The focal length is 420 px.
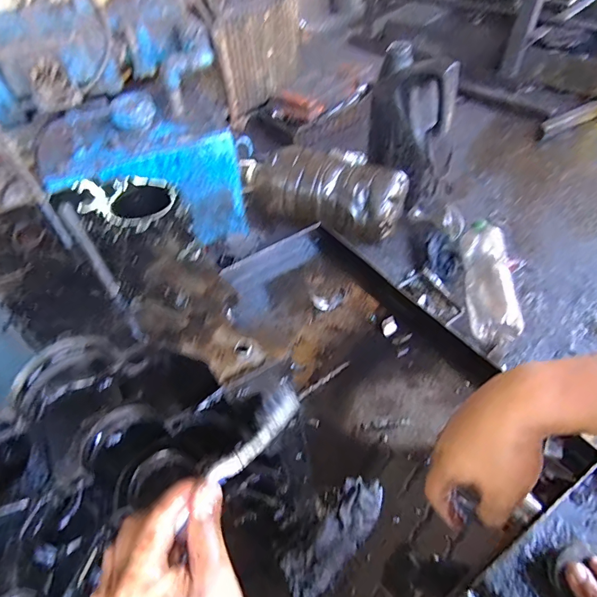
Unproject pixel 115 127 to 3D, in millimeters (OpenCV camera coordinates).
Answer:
(-345, -321, 787)

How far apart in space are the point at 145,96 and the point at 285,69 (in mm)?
707

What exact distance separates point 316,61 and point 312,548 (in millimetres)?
1829

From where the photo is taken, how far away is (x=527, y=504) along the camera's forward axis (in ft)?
1.948

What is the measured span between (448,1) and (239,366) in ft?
6.549

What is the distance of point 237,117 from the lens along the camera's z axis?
4.322ft

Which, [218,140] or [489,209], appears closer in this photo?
[218,140]

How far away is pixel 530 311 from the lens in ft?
2.781

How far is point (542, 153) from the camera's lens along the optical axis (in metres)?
1.252

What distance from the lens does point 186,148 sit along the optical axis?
2.632ft

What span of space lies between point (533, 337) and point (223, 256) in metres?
0.674

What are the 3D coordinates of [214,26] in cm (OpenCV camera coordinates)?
(-22.8, -73.3, 112.7)

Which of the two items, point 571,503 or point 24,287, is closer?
point 24,287

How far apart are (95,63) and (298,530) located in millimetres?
894

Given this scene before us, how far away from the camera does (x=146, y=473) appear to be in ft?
1.422

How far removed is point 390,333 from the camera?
81.4 cm

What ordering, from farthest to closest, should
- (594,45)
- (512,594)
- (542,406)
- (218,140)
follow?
1. (594,45)
2. (218,140)
3. (512,594)
4. (542,406)

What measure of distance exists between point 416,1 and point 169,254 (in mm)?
1800

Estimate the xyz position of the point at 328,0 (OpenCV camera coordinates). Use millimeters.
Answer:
(136, -1368, 1920)

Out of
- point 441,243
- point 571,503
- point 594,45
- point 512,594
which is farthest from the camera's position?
point 594,45

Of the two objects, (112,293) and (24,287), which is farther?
(24,287)

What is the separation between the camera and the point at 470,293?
33.48 inches

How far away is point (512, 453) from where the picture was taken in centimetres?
29.3
